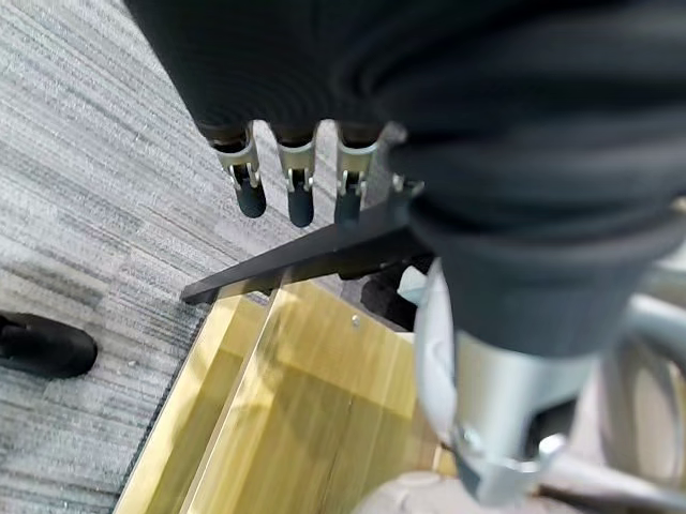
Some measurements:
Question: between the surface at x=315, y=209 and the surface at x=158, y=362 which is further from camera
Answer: the surface at x=315, y=209

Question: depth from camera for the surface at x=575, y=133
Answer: about 4.1 cm

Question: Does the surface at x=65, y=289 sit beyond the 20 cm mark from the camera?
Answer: yep

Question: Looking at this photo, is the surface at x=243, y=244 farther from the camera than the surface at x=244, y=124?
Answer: yep

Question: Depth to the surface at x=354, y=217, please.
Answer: about 15.0 cm

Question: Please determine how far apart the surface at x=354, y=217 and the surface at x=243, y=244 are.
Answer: about 45.2 cm

